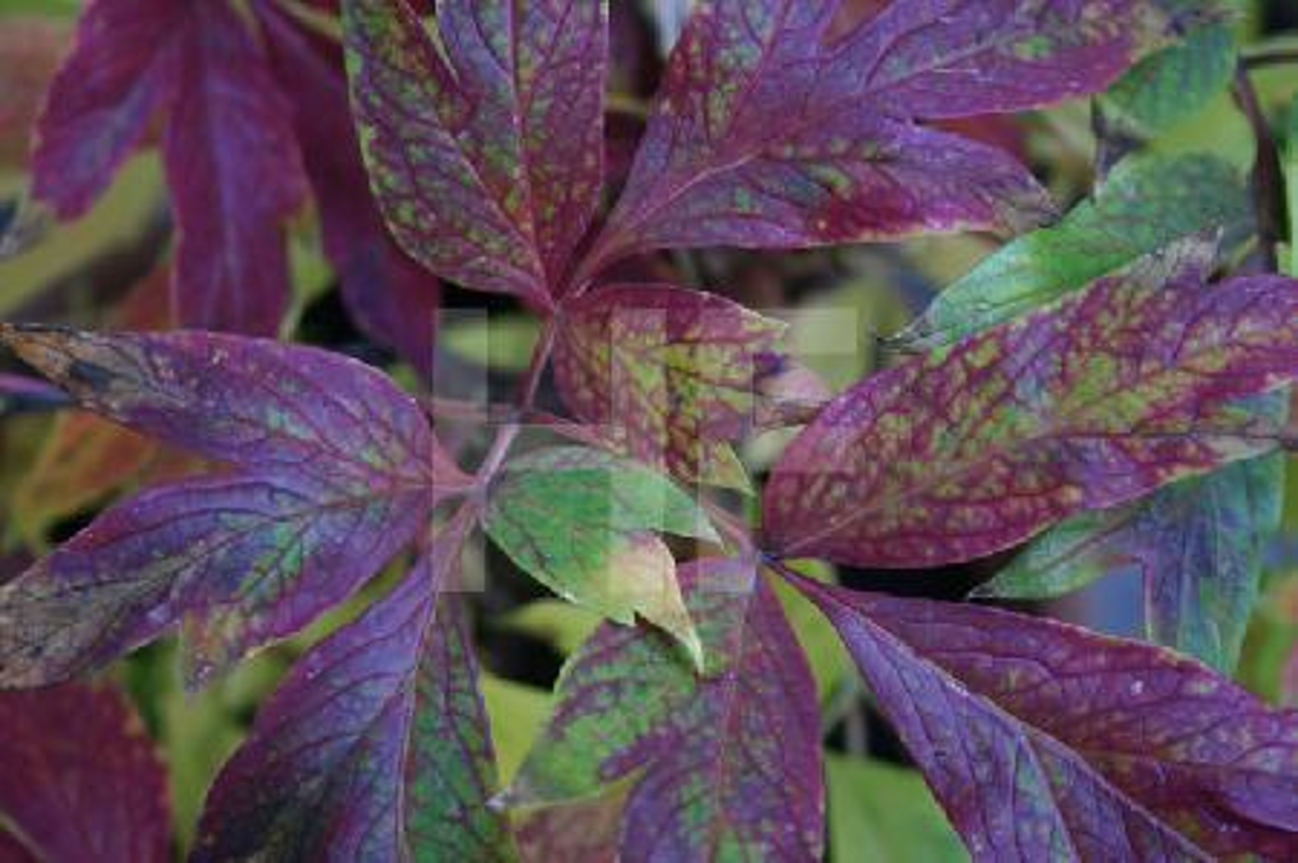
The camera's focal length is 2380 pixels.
Quick check: width of the reddish-purple leaf at (667, 373)? Use inches. Digits only. 1.1
Checking: how far is the plant stem at (1264, 171) from my camera right now? Use inches. Digits only. 16.6
Depth reading at the green-and-purple leaf at (1169, 555)? Use inches. Digits only. 15.5
